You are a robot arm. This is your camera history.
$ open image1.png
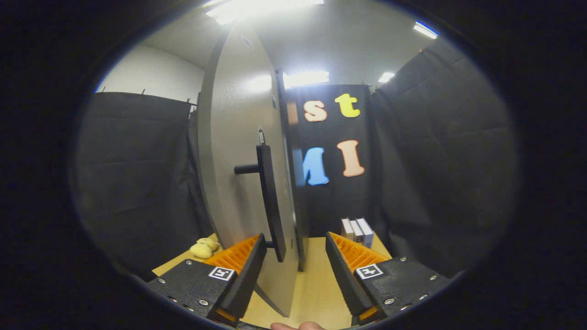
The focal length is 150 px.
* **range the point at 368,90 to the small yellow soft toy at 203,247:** 177.1 cm.
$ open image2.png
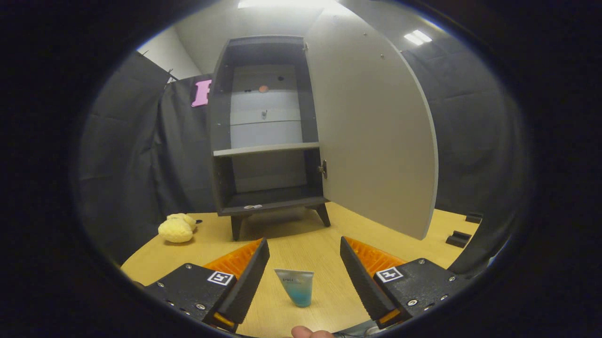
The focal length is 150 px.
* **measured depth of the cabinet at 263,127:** 69.2 cm.
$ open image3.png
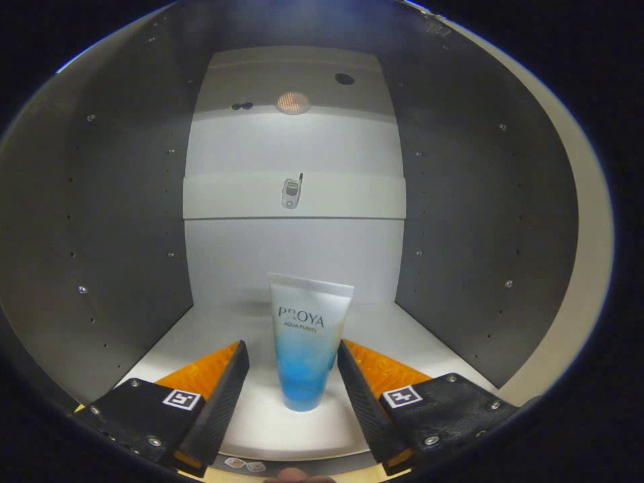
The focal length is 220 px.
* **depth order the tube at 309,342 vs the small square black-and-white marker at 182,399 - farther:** The tube.
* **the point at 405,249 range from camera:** 33.3 cm.
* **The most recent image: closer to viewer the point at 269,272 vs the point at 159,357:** The point at 159,357.
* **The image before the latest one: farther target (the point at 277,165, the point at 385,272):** The point at 277,165.
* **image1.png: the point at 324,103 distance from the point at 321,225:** 107.2 cm.
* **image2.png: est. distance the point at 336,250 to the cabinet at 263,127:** 66.1 cm.
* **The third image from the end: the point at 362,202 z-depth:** 104.8 cm.
